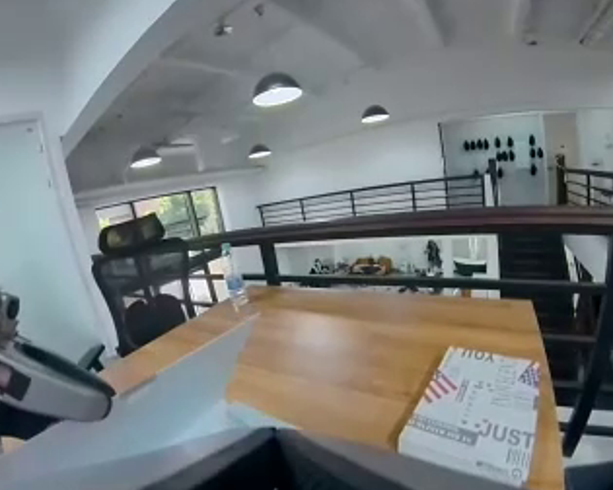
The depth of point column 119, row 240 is 1.35 meters.
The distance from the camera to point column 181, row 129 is 5.62 meters.
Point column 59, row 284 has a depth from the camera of 2.08 meters.
